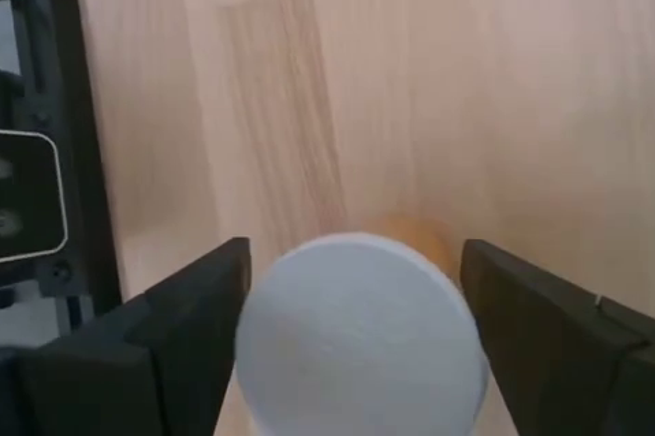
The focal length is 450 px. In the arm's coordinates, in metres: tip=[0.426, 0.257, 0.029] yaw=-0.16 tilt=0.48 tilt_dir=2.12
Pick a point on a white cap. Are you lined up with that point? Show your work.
White cap: at (358, 327)
Spot straight below the gripper: (363, 266)
Gap right in the picture ≈ 0.008 m
Gap up in the picture ≈ -0.005 m
Picture right, in the arm's axes = (cos(yaw), sin(yaw)) = (cos(-0.16), sin(-0.16)) = (0.987, -0.159)
Picture up, in the arm's axes = (-sin(yaw), cos(yaw)) = (0.159, 0.987)
Move = gap right * picture right + gap up * picture up = 0.008 * (0.987, -0.159) + (-0.005) * (0.159, 0.987) = (0.007, -0.006) m
Target = tip + move = (0.426, 0.257) + (0.007, -0.006) = (0.433, 0.251) m
Distance to move = sqrt(0.007^2 + (-0.006)^2) = 0.009 m
Lined up (within 0.02 m)? 0.009 < 0.02, so yes
